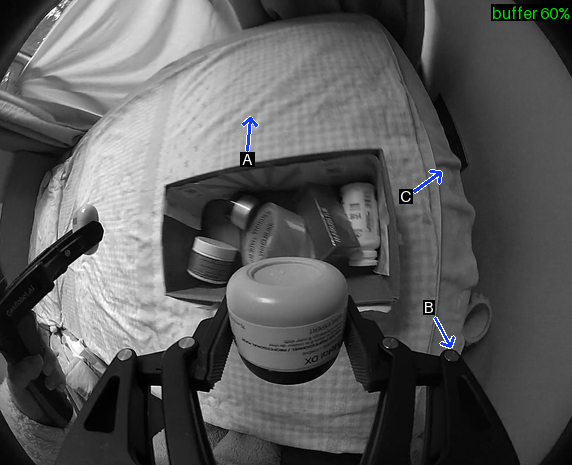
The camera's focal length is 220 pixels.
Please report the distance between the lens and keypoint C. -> 277 millimetres
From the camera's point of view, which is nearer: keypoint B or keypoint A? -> keypoint B
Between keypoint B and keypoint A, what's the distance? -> 551 millimetres
